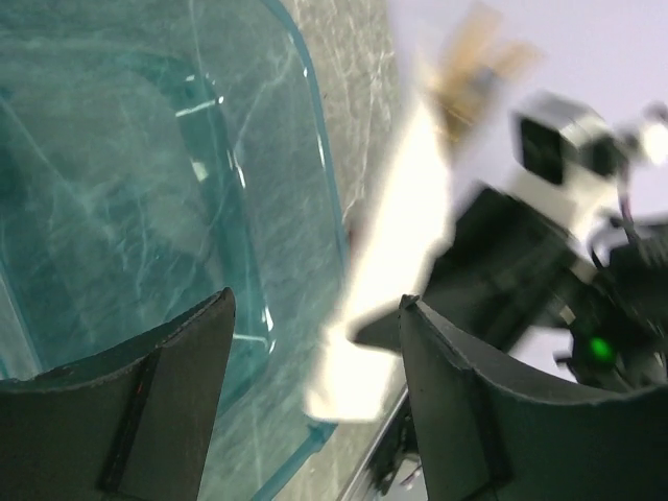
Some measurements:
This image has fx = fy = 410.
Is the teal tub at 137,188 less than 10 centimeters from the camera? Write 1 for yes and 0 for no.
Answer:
0
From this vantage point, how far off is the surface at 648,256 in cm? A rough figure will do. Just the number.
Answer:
25
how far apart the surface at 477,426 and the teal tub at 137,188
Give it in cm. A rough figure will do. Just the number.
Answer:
29
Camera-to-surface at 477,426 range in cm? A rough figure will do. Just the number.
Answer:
7
